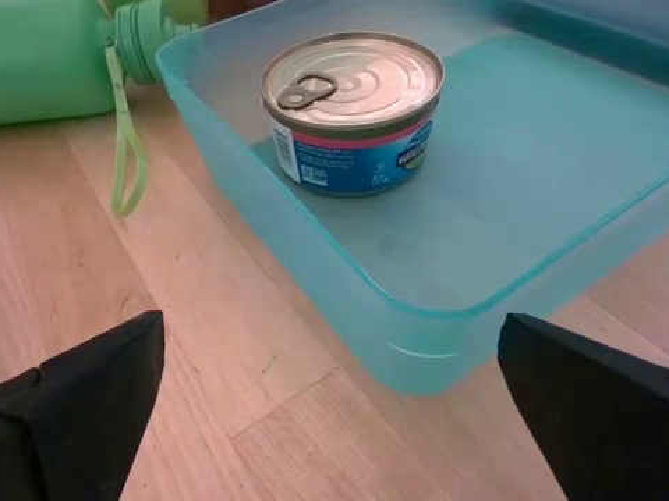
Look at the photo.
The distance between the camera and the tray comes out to 19.1cm.
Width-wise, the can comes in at 7.3cm.
